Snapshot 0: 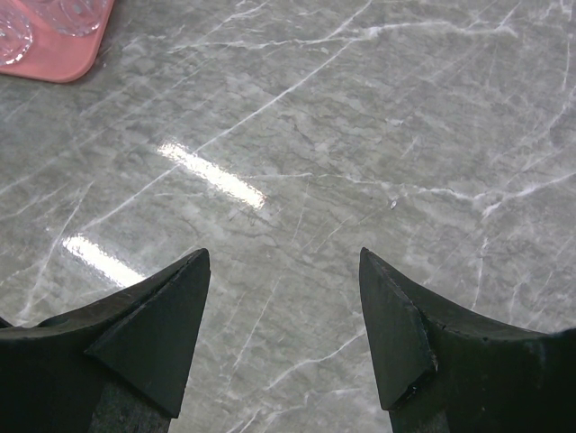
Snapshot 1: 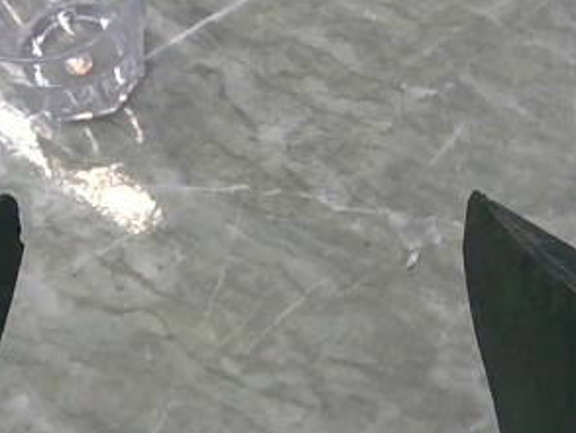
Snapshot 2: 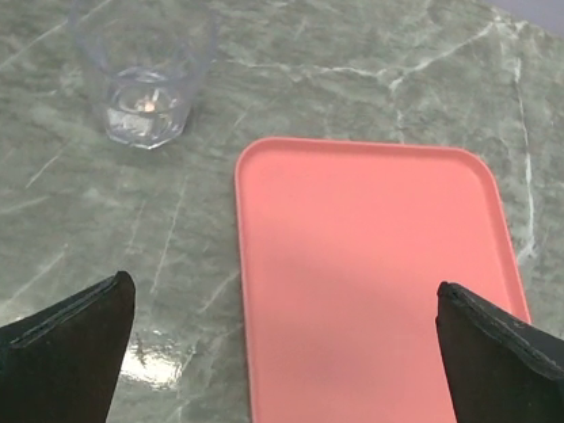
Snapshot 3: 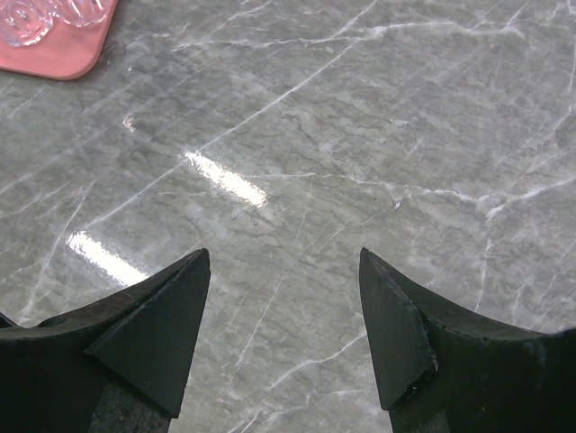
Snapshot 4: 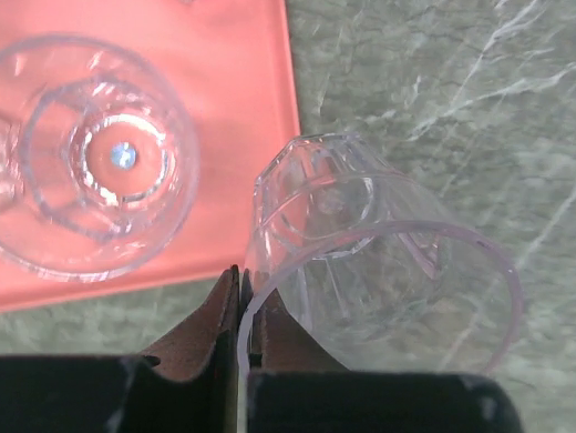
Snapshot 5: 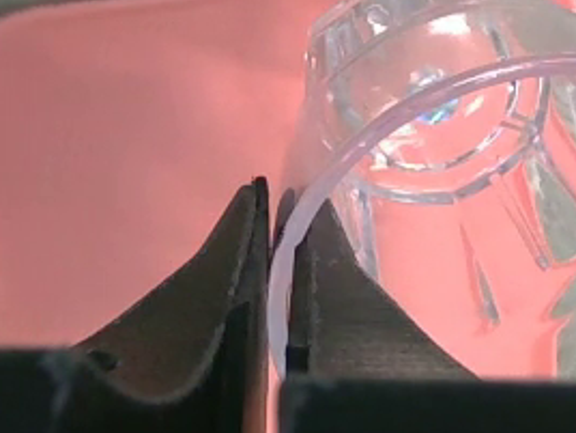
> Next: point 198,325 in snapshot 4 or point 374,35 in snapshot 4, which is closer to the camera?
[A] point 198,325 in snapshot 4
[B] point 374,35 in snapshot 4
A
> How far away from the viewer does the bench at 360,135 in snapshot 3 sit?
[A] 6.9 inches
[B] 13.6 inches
B
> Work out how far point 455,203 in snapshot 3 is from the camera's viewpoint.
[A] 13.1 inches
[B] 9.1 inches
A
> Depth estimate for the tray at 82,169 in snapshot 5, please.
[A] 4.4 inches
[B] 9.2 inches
B
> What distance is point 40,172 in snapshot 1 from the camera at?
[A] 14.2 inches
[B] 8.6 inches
A
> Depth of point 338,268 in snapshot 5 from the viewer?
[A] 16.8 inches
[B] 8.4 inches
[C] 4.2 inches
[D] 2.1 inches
C
